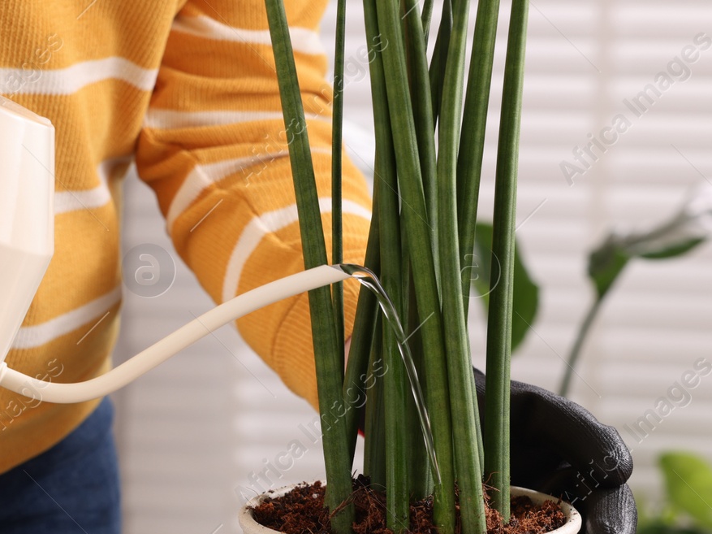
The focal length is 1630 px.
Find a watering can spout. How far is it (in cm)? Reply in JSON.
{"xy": [172, 340], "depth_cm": 77.2}
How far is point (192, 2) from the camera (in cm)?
109.8
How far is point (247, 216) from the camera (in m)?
1.036
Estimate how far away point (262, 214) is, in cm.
103.0
